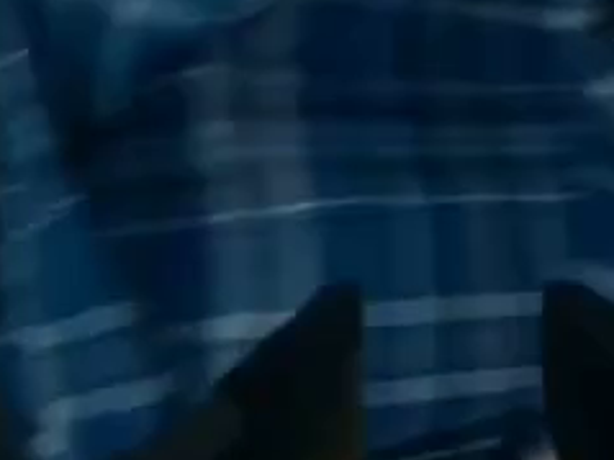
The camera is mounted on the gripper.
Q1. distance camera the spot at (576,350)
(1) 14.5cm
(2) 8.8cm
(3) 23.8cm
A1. (2)

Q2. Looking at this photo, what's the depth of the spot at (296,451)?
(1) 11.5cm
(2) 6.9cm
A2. (2)

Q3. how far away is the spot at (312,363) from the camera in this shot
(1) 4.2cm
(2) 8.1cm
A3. (2)

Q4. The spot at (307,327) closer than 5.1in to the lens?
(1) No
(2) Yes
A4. (2)

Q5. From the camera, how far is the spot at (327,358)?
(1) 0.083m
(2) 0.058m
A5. (1)

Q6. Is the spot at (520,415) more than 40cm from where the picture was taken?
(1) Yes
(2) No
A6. (2)

